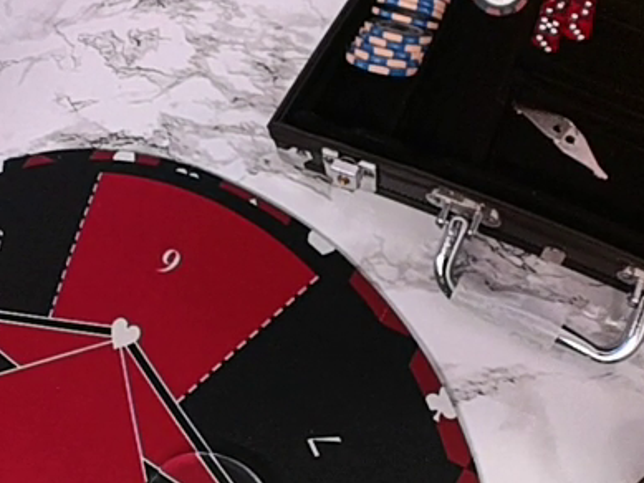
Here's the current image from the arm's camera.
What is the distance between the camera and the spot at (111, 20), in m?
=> About 0.372 meters
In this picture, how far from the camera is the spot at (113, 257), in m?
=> About 0.286 meters
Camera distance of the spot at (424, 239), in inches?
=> About 10.9 inches
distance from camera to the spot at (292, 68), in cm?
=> About 33.1 centimeters
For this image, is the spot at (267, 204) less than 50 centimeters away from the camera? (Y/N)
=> Y
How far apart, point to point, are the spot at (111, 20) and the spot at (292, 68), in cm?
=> About 14.9 centimeters
